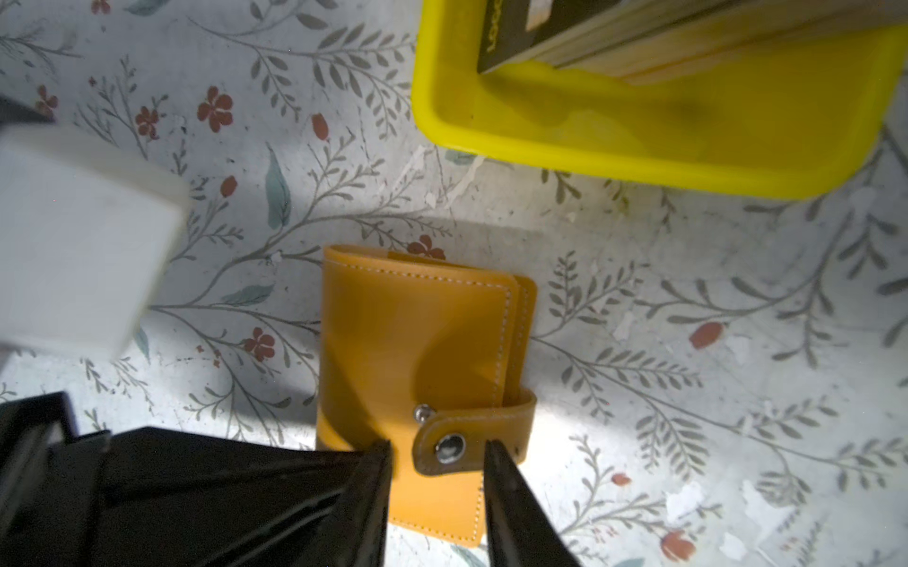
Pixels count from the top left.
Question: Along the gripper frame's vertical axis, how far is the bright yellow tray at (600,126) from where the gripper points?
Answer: 8.2 centimetres up.

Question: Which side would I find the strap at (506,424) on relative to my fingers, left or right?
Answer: Right.

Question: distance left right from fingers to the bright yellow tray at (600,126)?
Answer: 5.6 centimetres right.

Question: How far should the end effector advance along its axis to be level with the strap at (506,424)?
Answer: 1.3 centimetres.

